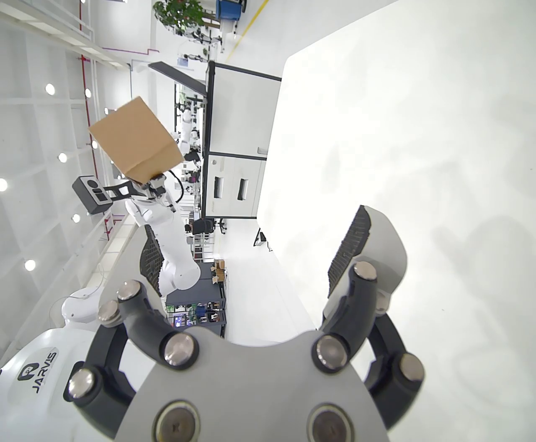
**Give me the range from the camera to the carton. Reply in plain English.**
Relative to the camera, the carton sits at a depth of 26 cm.

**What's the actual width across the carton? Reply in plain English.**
The width of the carton is 8 cm.

